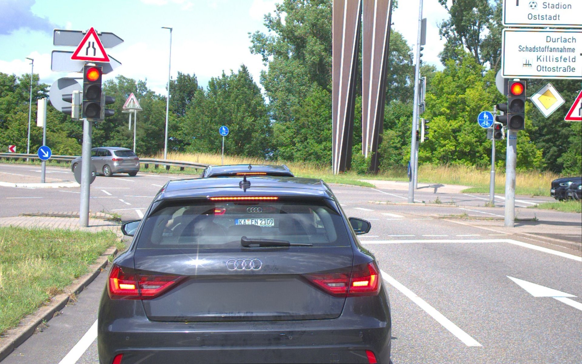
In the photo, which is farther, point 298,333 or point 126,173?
point 126,173

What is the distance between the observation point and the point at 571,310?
10.8 metres

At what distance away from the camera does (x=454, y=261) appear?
1557 cm

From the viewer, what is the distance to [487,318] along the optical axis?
10.0m

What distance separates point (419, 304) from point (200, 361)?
5.73 m

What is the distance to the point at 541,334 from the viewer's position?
9.35 m

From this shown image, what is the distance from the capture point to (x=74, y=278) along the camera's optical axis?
39.7ft

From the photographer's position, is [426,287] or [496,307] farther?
[426,287]

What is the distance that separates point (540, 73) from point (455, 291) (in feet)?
40.9

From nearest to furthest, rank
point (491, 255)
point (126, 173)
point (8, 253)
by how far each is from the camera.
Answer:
point (8, 253) → point (491, 255) → point (126, 173)

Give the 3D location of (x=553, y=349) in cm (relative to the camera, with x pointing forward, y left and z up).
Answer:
(861, -219, -141)

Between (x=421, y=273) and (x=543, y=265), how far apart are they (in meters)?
2.38

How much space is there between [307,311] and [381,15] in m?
59.6

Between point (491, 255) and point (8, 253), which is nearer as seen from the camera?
point (8, 253)

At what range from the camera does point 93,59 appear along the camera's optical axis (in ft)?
72.4

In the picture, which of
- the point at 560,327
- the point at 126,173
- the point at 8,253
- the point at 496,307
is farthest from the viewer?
the point at 126,173

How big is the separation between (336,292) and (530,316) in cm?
502

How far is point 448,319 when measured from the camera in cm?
999

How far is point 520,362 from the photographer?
26.2 feet

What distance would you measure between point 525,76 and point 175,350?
18981mm

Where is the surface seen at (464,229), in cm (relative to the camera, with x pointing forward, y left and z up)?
(2235, -378, -109)

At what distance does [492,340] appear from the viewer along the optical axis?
8.94 metres

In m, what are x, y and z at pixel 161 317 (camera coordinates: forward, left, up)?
(5.76, 0.71, -0.76)
